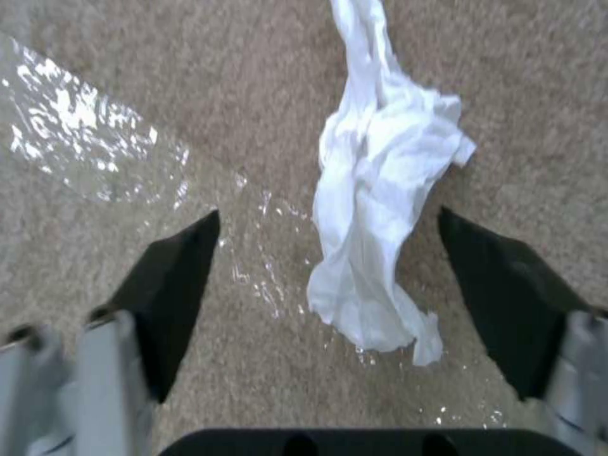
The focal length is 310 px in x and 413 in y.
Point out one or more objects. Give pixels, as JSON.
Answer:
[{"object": "crumpled white tissue", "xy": [373, 190]}]

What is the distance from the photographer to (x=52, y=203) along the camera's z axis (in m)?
0.136

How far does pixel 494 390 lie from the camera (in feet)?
0.394

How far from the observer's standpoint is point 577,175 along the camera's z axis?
0.118m

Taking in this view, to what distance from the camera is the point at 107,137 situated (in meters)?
0.134

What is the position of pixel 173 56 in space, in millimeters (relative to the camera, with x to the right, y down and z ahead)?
(-57, -55, 132)

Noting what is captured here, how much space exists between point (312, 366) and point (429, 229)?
2.52 inches

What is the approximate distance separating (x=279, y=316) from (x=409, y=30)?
102mm

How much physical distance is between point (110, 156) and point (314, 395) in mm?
116

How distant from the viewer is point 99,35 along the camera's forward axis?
135 millimetres

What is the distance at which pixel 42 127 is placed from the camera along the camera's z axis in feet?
0.448

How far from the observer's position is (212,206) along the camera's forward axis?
0.426 feet

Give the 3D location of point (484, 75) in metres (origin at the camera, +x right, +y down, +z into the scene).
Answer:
(0.072, -0.045, 0.122)

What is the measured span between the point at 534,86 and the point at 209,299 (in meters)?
0.145

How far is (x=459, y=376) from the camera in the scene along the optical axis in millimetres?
121
